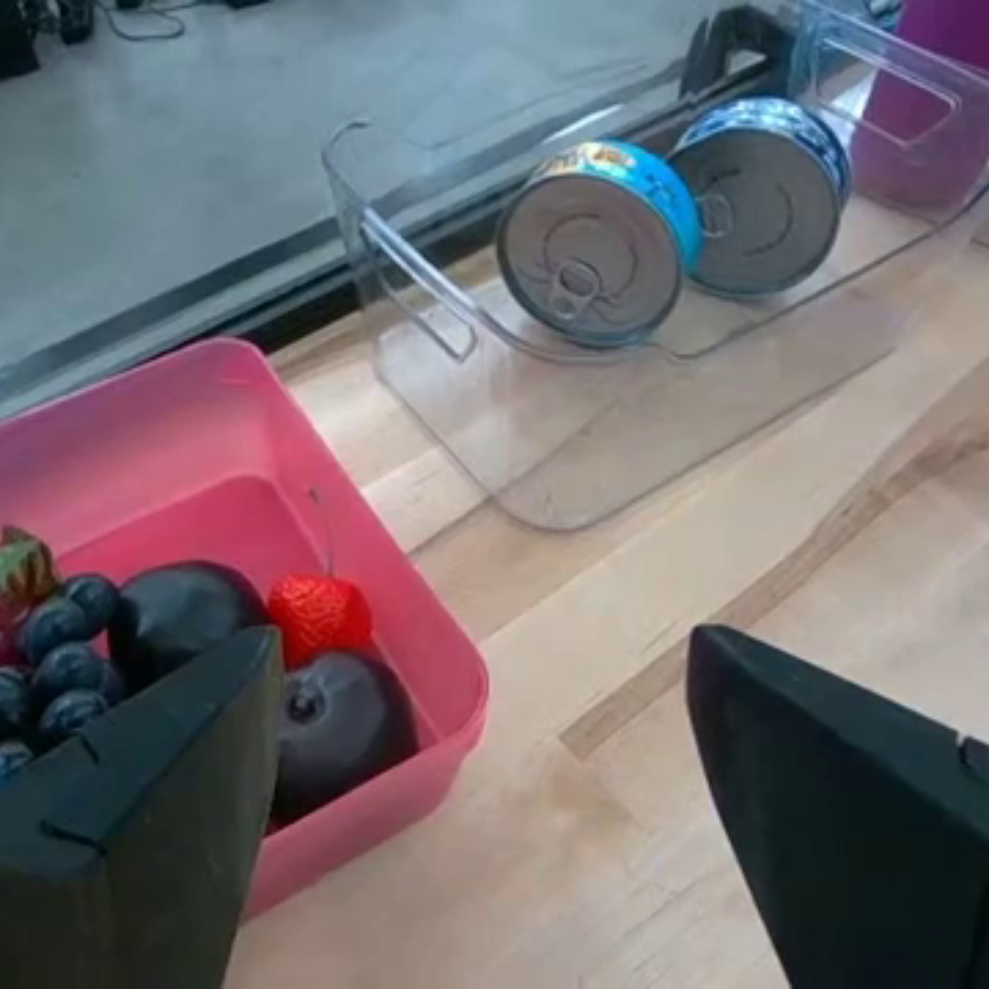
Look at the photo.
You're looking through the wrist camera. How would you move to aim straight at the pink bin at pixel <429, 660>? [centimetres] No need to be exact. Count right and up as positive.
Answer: [0, -9]
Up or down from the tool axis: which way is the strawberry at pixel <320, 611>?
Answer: down
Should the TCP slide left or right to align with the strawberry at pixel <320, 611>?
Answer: left
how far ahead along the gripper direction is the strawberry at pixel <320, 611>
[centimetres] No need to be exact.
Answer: 17
